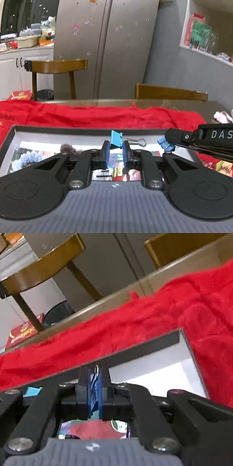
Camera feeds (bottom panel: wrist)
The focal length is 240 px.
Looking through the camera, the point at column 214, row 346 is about 234mm away.
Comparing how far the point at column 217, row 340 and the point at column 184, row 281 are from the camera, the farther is the point at column 184, row 281.
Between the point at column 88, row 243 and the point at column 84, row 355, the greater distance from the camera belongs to the point at column 88, row 243.
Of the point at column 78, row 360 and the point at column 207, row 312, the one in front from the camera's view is the point at column 207, row 312.
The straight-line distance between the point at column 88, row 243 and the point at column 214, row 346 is 1094mm.
